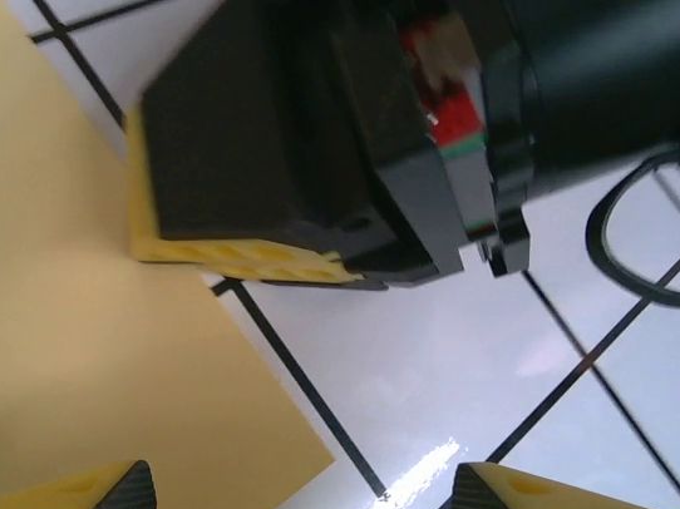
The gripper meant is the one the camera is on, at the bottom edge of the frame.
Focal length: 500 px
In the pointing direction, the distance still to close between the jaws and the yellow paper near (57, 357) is 4.8 cm.
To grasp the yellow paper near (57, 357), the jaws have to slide left.
